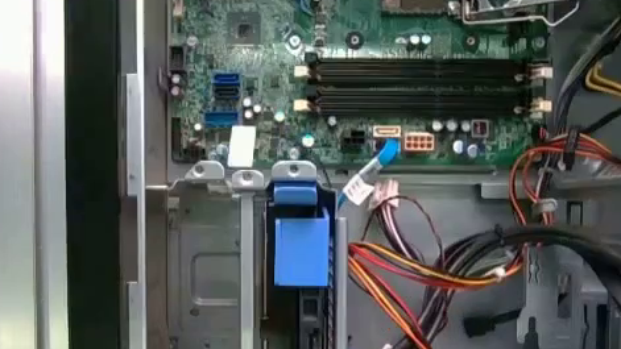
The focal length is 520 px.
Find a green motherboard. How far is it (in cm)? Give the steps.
Pixel: (319, 37)
Endpoints: (170, 38), (546, 38)
Apparent size = 546 - 170 = 376 px
True size ≈ 24.0 cm
Depth = focal length × true size / apparent size = 520 × 24.0 / 376 = 33.2 cm
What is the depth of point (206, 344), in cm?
35.6
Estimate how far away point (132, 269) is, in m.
0.193
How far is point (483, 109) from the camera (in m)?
0.329
